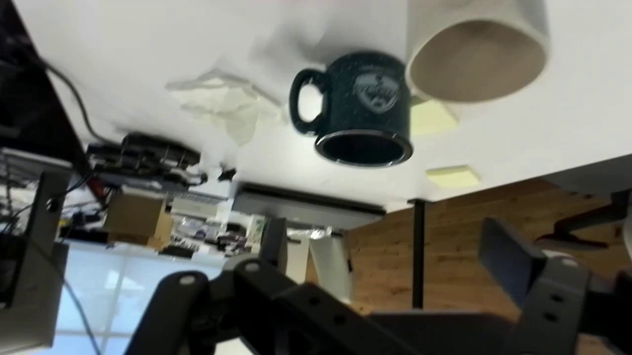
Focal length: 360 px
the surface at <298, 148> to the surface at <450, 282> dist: 67.0 in.
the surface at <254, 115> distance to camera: 19.8 in.
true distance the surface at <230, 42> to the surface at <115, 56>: 6.1 in.
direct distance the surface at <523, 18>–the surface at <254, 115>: 13.4 in.
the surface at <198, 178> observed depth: 35.4 in.
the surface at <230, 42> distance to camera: 14.9 in.
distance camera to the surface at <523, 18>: 10.1 in.
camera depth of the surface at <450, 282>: 79.9 in.
